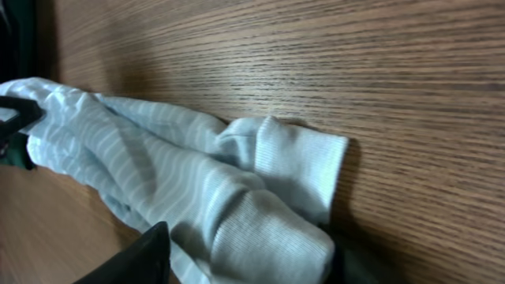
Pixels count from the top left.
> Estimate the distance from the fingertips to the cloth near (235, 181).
~2.1 cm
